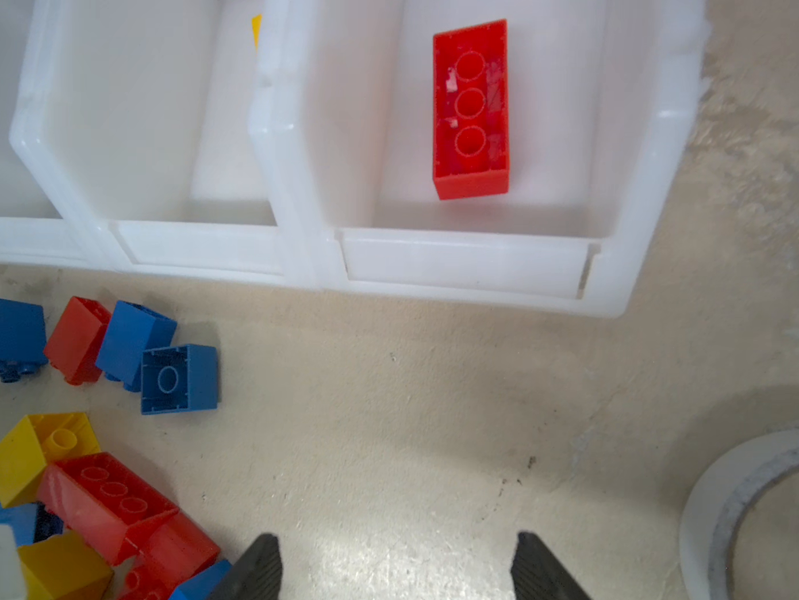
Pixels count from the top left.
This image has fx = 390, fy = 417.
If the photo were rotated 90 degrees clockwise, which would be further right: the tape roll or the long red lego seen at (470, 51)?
the long red lego

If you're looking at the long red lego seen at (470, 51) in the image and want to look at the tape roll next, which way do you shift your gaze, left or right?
right

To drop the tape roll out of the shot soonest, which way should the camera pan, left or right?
left

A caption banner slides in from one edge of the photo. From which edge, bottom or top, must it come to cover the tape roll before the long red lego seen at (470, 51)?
bottom

